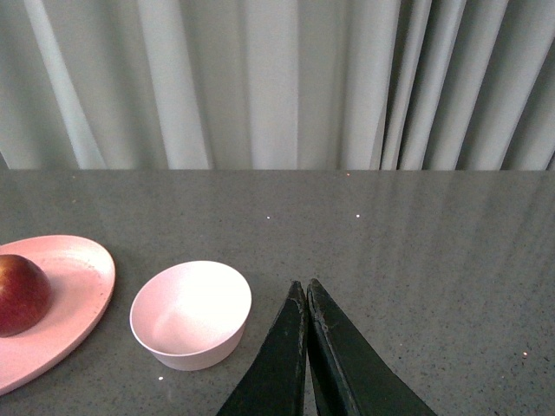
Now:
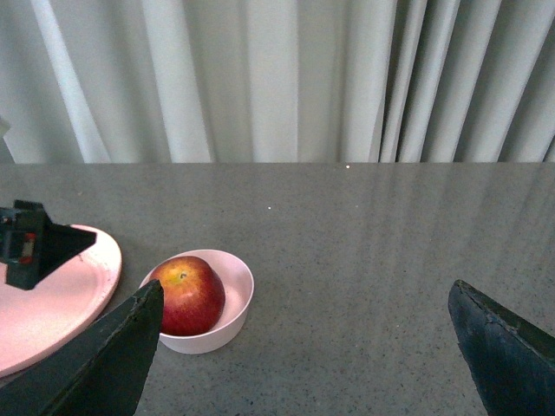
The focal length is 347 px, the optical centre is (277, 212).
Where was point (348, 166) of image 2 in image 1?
[348, 174]
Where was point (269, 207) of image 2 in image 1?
[268, 217]
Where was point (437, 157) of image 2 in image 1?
[439, 164]
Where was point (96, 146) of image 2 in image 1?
[91, 152]
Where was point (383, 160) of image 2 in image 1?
[384, 168]
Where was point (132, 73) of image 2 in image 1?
[128, 77]
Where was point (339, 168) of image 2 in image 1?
[340, 176]
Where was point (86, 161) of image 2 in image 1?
[81, 167]
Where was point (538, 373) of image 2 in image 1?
on the gripper
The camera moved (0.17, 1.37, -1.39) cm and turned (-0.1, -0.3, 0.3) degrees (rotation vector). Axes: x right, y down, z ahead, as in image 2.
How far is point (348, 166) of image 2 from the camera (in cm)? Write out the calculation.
Same point in image 1: (348, 174)
Lens distortion: small
With the camera's turn undone = (348, 174) rotated by (0.1, 0.3, -0.3) degrees = (350, 173)
Parallax in y = 173 - 166 = 7 px, too small to triangulate
Depth by eye ~ 69.9 cm
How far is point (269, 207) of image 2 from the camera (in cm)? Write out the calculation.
Same point in image 1: (268, 217)
Lens distortion: small
With the camera's turn undone = (268, 217) rotated by (0.1, 0.3, -0.3) degrees = (270, 216)
Parallax in y = 216 - 207 = 9 px, too small to triangulate
Depth by eye ~ 56.8 cm
